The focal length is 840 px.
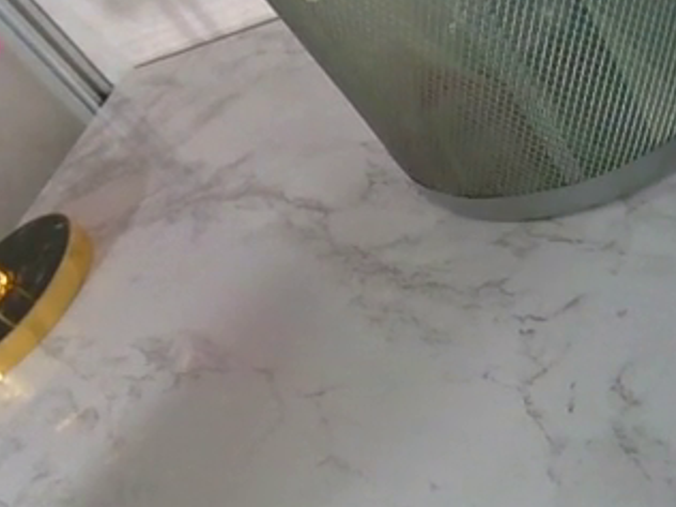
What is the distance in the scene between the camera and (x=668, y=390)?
0.961 ft

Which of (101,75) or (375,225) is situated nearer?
(375,225)

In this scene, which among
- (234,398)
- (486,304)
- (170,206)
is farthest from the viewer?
(170,206)

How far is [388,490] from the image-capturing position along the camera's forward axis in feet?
1.088

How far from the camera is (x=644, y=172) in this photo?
0.356 meters

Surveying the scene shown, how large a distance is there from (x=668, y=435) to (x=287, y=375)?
0.188 m

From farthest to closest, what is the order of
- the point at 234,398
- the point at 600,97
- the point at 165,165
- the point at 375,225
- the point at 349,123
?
1. the point at 165,165
2. the point at 349,123
3. the point at 375,225
4. the point at 234,398
5. the point at 600,97

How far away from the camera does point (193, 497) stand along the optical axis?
1.292 feet

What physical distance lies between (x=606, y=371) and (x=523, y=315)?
5.0cm

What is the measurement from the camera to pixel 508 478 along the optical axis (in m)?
0.306

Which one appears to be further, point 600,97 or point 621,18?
point 600,97

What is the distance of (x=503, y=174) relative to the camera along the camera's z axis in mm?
373

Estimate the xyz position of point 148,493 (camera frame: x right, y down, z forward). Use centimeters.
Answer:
(-9.5, 12.0, 41.3)

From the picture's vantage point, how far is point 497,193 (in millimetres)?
386

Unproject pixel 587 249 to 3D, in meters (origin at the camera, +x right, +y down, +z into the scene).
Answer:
(0.105, -0.001, 0.357)

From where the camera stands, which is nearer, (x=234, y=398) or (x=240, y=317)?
(x=234, y=398)

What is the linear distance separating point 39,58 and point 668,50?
69.5 centimetres

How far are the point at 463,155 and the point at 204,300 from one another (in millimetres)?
197

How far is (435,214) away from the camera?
431 millimetres

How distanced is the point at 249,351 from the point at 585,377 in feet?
0.622

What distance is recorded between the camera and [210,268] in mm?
522

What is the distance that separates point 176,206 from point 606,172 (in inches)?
13.18

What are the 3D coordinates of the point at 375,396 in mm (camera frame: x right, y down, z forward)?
(16, 64, 370)
